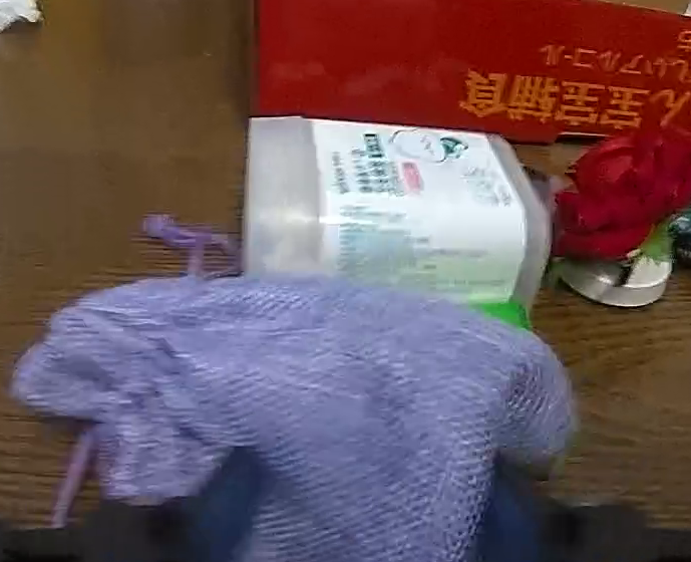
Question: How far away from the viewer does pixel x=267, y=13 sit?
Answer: Approximately 280 mm

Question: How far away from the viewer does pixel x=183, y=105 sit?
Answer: Approximately 341 mm

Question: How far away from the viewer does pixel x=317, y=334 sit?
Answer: Approximately 156 mm

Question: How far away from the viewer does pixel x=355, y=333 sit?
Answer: Approximately 155 mm

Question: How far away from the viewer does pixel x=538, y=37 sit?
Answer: Approximately 291 mm

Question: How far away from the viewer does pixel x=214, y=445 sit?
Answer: Approximately 144 mm

